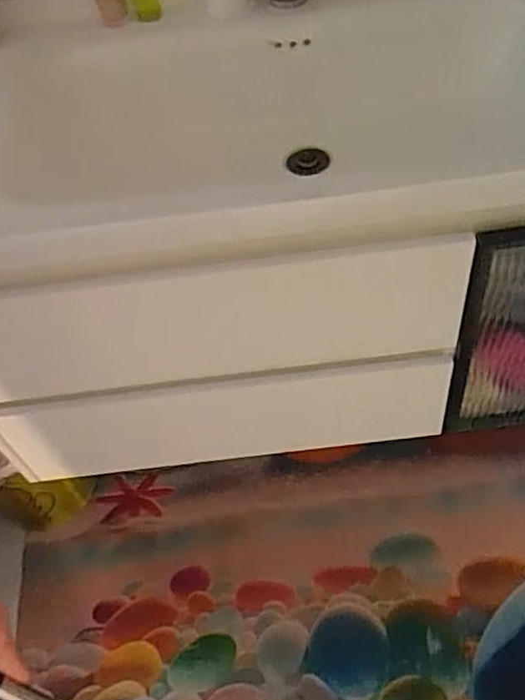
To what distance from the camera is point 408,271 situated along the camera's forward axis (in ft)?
2.340

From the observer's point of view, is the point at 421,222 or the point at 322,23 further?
the point at 322,23

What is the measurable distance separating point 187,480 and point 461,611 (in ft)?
1.981

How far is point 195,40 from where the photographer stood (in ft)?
2.892

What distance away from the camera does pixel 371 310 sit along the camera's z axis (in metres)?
0.766

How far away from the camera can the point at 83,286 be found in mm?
716

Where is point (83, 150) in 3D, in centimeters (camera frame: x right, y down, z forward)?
(-25.9, -28.7, 95.2)

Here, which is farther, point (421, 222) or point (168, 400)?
point (168, 400)

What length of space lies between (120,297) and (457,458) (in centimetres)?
85.4

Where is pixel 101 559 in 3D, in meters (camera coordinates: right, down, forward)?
(-0.324, 0.428, 1.297)

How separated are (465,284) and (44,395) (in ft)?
1.830

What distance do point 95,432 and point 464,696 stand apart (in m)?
0.748

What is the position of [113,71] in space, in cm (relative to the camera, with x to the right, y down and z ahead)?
(-21.2, -39.6, 93.8)

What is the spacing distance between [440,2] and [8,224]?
2.133 ft

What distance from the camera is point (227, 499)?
134.2 cm

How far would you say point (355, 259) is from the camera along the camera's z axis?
0.695m

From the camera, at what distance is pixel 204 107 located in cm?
90.4

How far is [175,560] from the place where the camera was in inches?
50.33

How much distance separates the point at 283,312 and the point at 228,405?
0.640ft

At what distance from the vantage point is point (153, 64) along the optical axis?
913 millimetres

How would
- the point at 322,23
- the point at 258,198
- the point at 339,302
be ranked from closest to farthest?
the point at 258,198
the point at 339,302
the point at 322,23

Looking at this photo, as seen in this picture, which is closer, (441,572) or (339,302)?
(339,302)

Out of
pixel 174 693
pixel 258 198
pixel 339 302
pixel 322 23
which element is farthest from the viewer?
pixel 174 693
